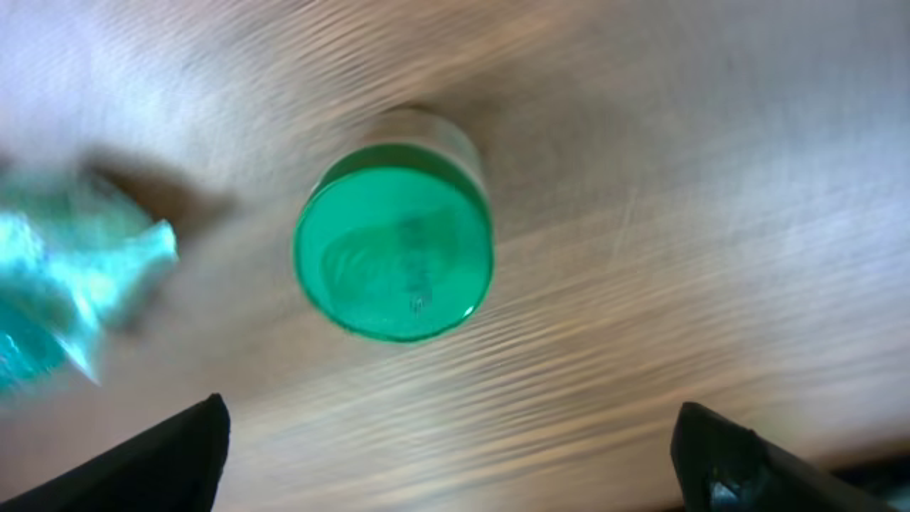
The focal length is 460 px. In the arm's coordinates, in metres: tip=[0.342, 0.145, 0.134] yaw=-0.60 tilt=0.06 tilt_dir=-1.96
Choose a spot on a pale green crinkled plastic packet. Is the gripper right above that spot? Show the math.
Pale green crinkled plastic packet: pixel (87, 253)
Where the gripper would land: (448, 294)
Gap right in the picture ~ -0.152 m
Gap up in the picture ~ -0.015 m, after correcting for the viewing angle (in raw pixels, the point is above the landing spot)
Picture right, in the arm's axes = (cos(yaw), sin(yaw)) = (cos(-0.60), sin(-0.60)) = (0.825, -0.565)
Picture up, in the arm's axes = (-sin(yaw), cos(yaw)) = (0.565, 0.825)
Move = gap right * picture right + gap up * picture up = -0.152 * (0.825, -0.565) + (-0.015) * (0.565, 0.825) = (-0.134, 0.074) m
New position = tip + move = (0.342, 0.145) + (-0.134, 0.074) = (0.208, 0.219) m
Distance to move = sqrt((-0.134)**2 + 0.074**2) = 0.153 m
Lined up (within 0.02 m)? 0.153 >= 0.02, so no
